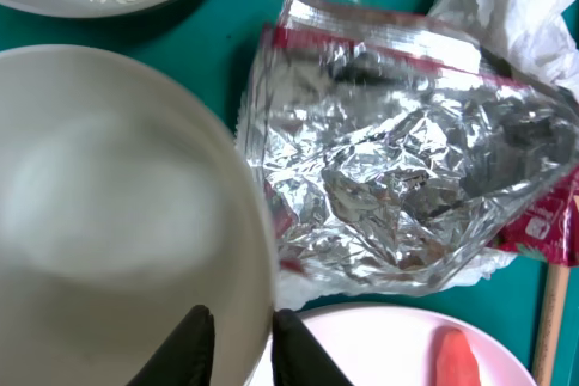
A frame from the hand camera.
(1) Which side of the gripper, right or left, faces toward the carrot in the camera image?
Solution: right
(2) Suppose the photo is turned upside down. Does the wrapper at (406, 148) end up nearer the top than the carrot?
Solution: no
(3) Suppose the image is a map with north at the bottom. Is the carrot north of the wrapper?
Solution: yes
